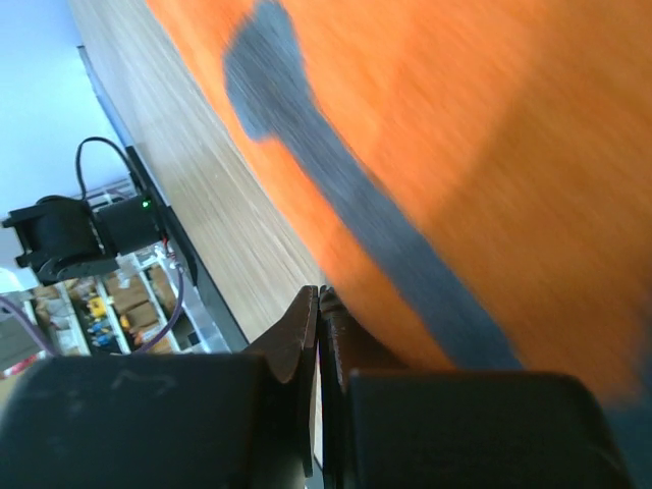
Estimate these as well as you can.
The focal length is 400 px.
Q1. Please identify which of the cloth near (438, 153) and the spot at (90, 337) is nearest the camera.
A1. The cloth near (438, 153).

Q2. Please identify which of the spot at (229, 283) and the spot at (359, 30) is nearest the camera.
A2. The spot at (359, 30).

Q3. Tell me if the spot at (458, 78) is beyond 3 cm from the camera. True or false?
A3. True.

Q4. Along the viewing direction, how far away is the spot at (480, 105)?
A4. 6.2 cm.

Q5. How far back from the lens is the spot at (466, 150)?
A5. 6.8 cm.

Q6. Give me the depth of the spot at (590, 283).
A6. 6.0 cm.

